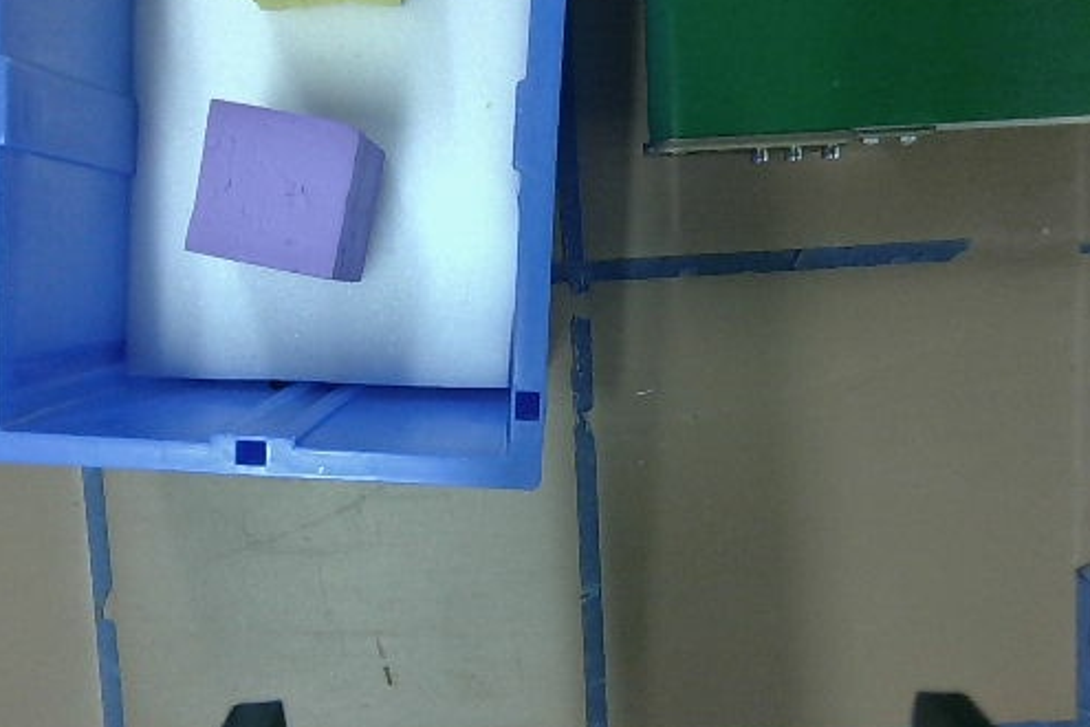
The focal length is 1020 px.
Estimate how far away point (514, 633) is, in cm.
50.0
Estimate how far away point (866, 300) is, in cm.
47.8
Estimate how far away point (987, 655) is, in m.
0.493
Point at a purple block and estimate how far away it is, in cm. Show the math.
Location: (289, 183)
Endpoints: (201, 176), (373, 206)
Size in the image = sqrt((373 - 201)^2 + (206 - 176)^2) = 175 px
Real size: about 7.0 cm
Distance = focal length * real size / size in the image = 1020 * 7.0 / 175 = 40.8 cm
